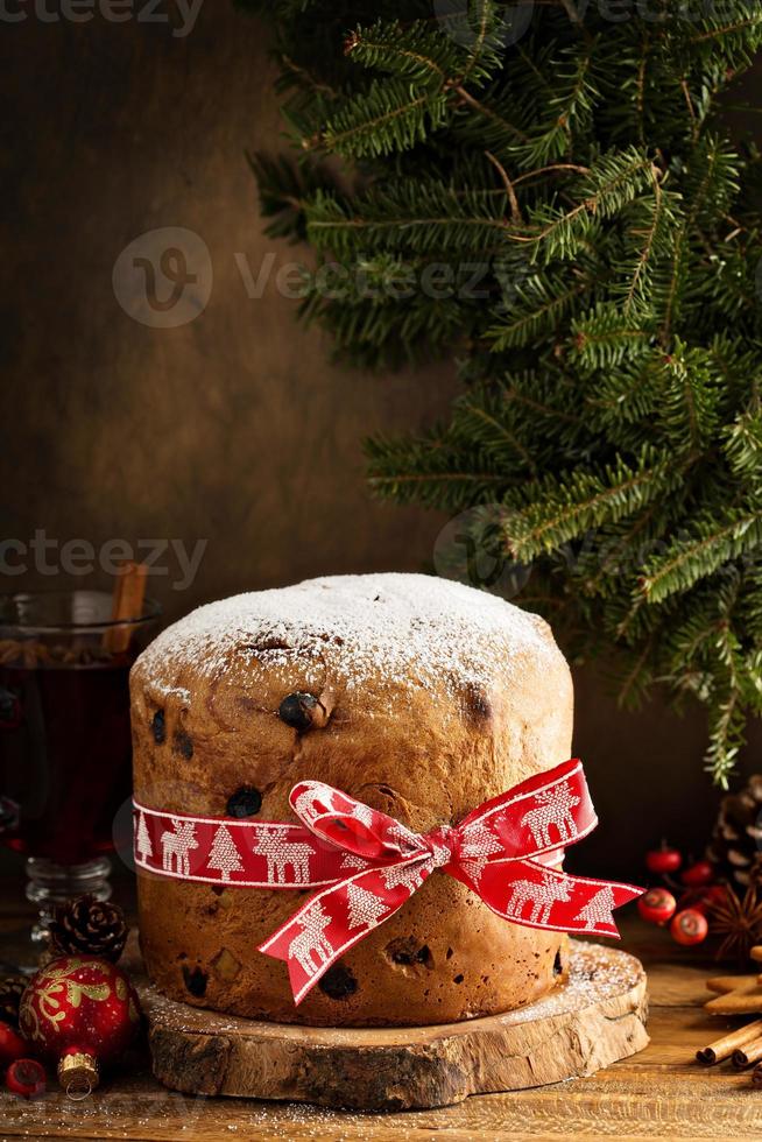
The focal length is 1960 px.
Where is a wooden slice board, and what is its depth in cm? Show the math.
Position in the image: (409, 1052)
Opposite edges: (154, 1070), (643, 1024)
Apparent size = √((643 − 154)² + (1070 − 1024)²) = 491 px
Real size ≈ 16.9 cm
Depth = focal length × real size ÷ apparent size = 1960 × 16.9 ÷ 491 = 67.5 cm
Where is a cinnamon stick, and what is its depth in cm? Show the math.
Position in the image: (126, 605)
Opposite edges: (113, 653), (136, 563)
Apparent size = √((136 − 113)² + (653 − 563)²) = 93 px
Real size ≈ 4.0 cm
Depth = focal length × real size ÷ apparent size = 1960 × 4.0 ÷ 93 = 84.3 cm
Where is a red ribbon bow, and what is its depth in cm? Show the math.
Position in the image: (394, 862)
Opposite edges: (142, 866), (642, 890)
Apparent size = √((642 − 142)² + (890 − 866)²) = 501 px
Real size ≈ 17.5 cm
Depth = focal length × real size ÷ apparent size = 1960 × 17.5 ÷ 501 = 68.5 cm
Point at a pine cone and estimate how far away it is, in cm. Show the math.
Position in the image: (89, 929)
Opposite edges: (50, 925), (126, 932)
Apparent size = √((126 − 50)² + (932 − 925)²) = 76 px
Real size ≈ 2.9 cm
Depth = focal length × real size ÷ apparent size = 1960 × 2.9 ÷ 76 = 74.8 cm
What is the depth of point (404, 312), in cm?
85.6
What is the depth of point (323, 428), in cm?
90.3
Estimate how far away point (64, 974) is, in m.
0.70
